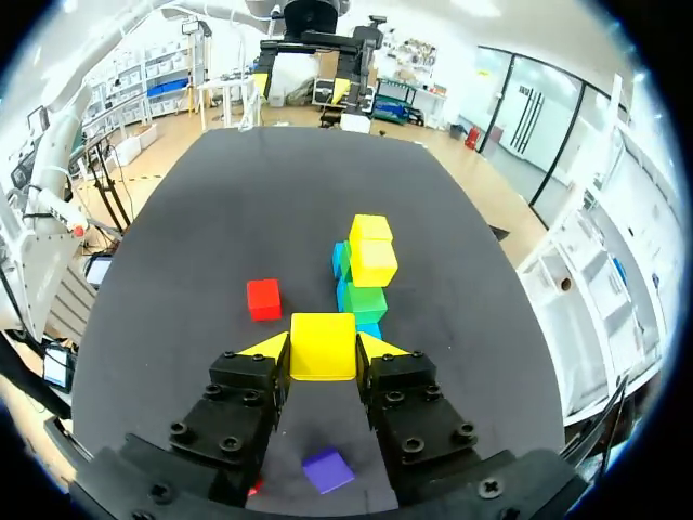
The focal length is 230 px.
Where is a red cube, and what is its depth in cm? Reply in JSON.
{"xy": [263, 291], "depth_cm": 20.9}
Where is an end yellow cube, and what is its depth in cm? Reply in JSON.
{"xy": [366, 226], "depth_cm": 19.9}
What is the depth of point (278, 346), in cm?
9.0
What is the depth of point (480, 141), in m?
3.52
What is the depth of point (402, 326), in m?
0.23
